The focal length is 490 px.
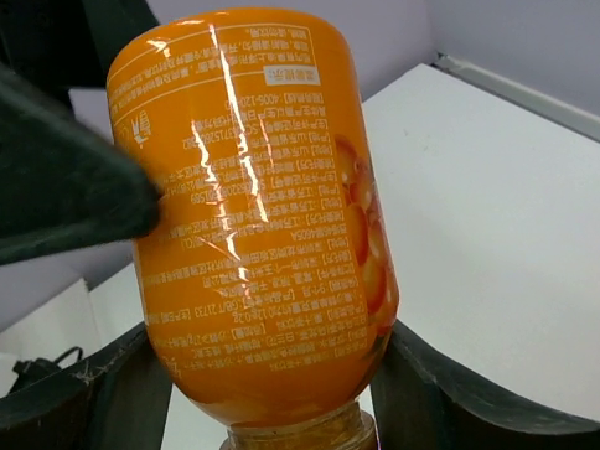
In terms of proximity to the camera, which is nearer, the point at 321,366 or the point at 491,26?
the point at 321,366

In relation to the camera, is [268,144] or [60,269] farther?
[60,269]

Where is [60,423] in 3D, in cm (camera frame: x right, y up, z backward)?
(-3.8, -3.2, -7.5)

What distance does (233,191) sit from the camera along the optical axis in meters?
0.099

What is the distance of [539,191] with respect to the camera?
595 mm

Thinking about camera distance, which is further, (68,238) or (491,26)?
(491,26)

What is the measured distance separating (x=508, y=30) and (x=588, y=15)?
0.135 meters

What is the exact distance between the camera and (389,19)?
82.9 centimetres

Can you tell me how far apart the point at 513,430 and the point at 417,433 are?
39mm

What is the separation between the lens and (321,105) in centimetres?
10.7

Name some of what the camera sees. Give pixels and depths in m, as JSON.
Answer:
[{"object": "orange bottle", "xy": [251, 203], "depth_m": 0.098}]

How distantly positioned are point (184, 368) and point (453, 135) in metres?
0.679

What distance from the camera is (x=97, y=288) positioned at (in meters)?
0.793

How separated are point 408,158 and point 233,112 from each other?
644 millimetres

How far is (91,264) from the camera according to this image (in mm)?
818

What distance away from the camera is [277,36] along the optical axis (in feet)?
0.345

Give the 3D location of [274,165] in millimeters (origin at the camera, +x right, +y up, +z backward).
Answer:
(-5, 12, -100)

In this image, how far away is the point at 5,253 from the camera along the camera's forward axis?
0.096 metres
